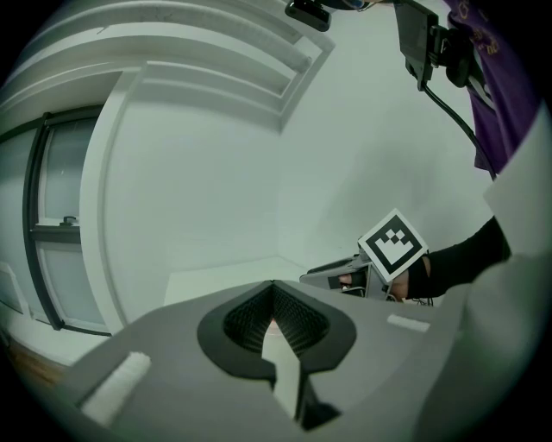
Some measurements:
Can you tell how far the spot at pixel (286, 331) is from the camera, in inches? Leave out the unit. 3.3
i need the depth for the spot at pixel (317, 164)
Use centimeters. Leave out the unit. 57.8
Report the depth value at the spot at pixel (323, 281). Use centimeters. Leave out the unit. 17.6
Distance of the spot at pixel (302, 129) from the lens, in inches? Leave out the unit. 25.0
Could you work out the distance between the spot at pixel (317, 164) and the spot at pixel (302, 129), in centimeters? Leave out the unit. 25.7
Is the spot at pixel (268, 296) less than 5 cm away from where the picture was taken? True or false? false
